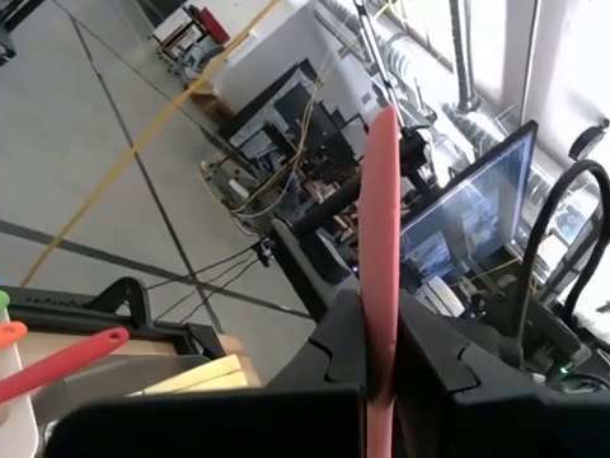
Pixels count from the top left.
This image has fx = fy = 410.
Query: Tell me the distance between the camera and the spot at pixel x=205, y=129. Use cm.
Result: 557
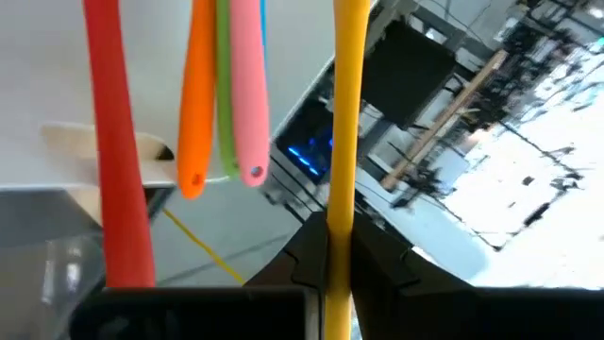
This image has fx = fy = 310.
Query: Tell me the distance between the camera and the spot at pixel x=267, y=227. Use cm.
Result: 376
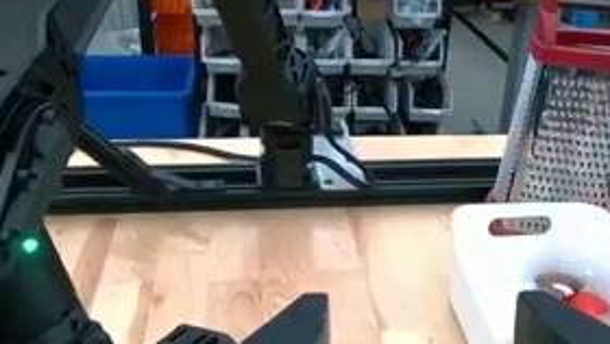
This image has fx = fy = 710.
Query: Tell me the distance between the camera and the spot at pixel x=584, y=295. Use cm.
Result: 57
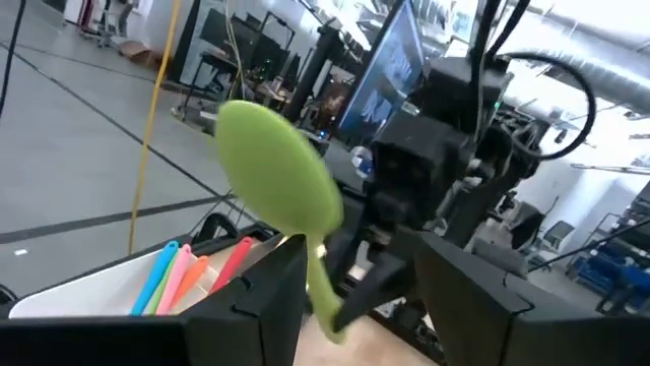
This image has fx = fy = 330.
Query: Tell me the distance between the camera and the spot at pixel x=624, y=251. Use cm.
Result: 428
